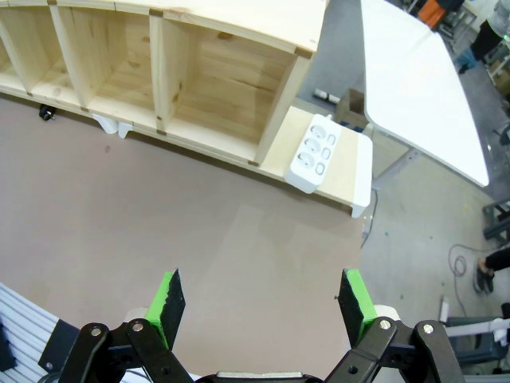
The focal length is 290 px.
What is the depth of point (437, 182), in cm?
207.3
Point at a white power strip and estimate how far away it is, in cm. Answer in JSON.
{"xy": [305, 173], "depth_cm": 53.1}
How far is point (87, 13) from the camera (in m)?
0.361
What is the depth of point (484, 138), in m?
2.665
